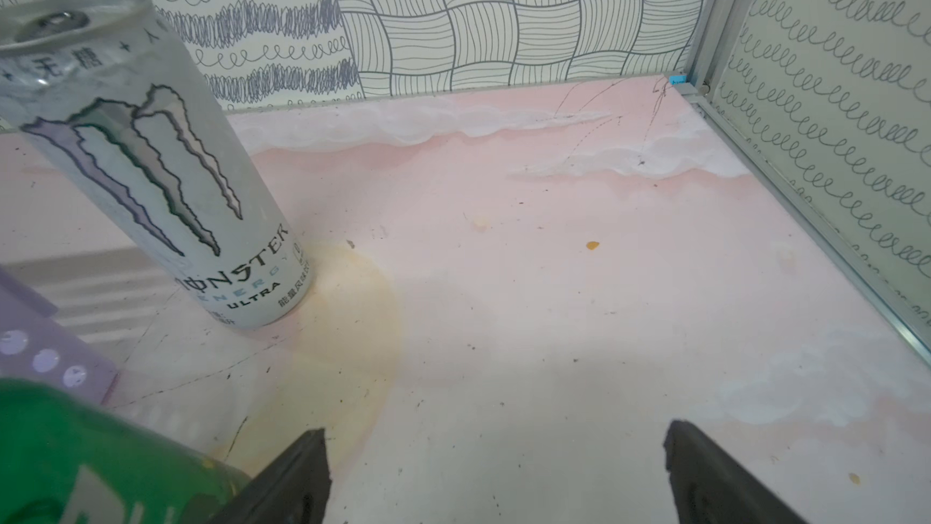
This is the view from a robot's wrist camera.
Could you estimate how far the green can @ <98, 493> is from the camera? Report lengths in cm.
~8.2 centimetres
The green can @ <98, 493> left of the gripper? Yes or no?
yes
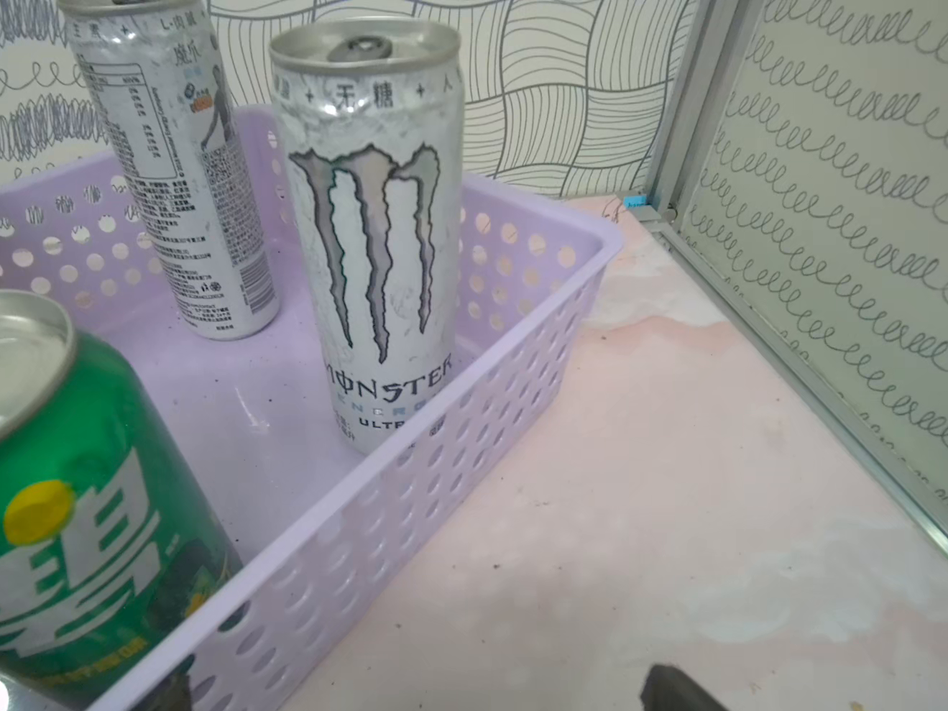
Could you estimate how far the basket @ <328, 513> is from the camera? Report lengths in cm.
~11.5 centimetres
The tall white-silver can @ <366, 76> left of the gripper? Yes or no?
yes
